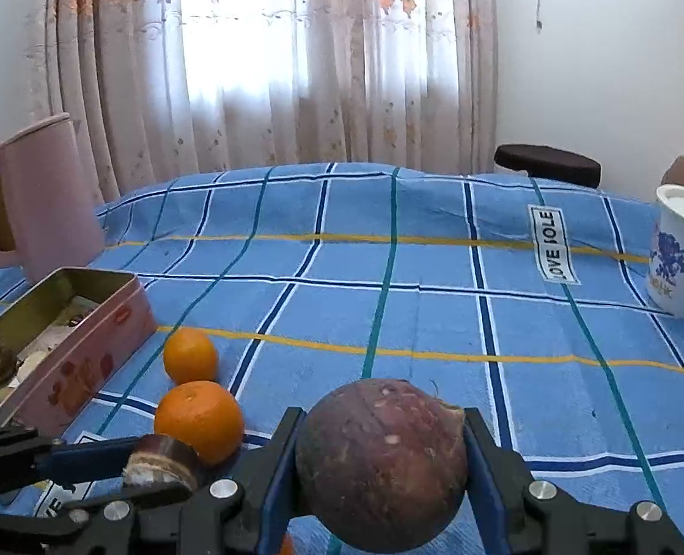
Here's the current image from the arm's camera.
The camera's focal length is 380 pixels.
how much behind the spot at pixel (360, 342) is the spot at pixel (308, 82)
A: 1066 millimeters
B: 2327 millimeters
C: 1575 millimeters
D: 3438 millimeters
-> A
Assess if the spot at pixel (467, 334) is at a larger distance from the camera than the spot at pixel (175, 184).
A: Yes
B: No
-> B
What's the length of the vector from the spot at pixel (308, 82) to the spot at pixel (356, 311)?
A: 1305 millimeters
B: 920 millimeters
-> A
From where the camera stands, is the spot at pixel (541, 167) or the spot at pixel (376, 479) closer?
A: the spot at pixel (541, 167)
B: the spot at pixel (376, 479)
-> B
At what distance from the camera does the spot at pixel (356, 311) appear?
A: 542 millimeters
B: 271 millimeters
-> B
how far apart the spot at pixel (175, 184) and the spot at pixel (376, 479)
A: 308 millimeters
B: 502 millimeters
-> B
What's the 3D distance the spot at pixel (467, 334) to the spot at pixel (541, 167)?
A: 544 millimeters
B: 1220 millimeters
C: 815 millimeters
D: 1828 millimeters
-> D
